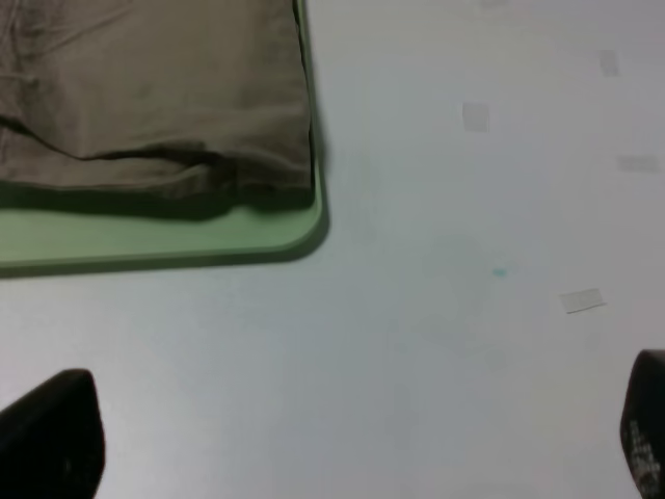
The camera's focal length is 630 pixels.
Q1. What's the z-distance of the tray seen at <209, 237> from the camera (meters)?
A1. 0.404 m from the camera.

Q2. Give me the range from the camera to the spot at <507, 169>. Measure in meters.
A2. Depth: 0.444 m.

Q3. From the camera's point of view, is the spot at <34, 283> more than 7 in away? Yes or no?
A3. Yes.

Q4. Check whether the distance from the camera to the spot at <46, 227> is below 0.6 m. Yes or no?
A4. Yes.

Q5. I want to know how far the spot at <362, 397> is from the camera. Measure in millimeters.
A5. Depth: 354 mm.

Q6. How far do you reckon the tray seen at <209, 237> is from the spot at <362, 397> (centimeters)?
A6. They're about 14.0 cm apart.

